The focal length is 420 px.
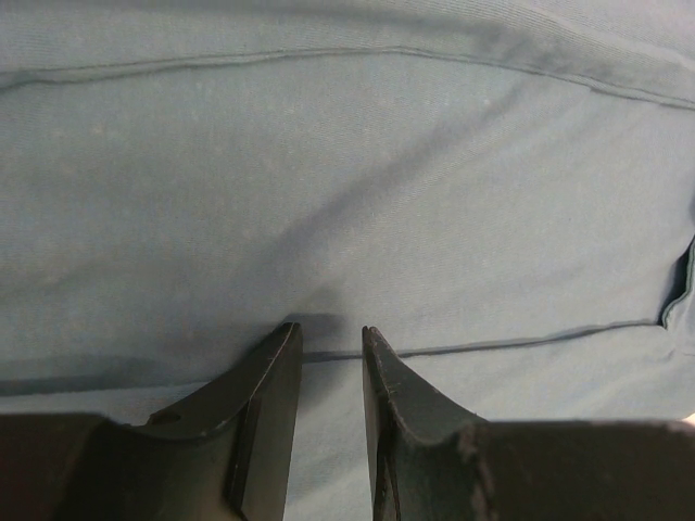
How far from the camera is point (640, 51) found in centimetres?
19.8

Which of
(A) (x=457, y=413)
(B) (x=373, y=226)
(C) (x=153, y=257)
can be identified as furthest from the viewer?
(B) (x=373, y=226)

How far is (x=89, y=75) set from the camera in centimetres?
10.3

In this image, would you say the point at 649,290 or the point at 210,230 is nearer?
the point at 210,230

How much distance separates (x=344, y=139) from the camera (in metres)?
0.142

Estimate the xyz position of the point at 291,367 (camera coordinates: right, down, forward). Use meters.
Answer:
(-0.018, 0.029, 0.120)

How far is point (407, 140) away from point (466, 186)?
0.113 ft

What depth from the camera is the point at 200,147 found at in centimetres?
12.1

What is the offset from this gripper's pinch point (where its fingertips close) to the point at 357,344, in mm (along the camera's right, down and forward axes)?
(9, 7, 16)

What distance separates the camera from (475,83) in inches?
6.38

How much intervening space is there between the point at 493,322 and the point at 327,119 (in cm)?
12.2

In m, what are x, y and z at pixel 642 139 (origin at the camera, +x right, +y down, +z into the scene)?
(0.152, -0.066, 0.222)

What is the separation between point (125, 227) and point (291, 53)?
0.069m

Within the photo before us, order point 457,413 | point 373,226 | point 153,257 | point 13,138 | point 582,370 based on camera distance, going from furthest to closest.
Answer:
point 582,370, point 373,226, point 153,257, point 13,138, point 457,413

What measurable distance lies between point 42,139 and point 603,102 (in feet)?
0.733

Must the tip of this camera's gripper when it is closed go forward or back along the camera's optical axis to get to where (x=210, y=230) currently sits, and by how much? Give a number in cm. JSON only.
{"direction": "back", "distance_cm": 2.0}

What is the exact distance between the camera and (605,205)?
8.62 inches

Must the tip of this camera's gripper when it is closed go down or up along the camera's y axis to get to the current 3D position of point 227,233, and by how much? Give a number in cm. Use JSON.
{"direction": "up", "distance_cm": 3.4}

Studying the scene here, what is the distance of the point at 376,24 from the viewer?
12.9 centimetres

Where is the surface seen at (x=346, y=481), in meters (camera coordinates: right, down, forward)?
(-0.003, 0.093, 0.179)

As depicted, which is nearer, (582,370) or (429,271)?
(429,271)

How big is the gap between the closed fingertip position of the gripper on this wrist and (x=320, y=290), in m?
0.016

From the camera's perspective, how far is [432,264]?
0.173 meters

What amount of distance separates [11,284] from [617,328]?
288mm

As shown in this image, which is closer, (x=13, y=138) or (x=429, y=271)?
(x=13, y=138)

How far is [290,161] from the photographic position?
0.442 feet

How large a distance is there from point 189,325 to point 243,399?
0.059 m
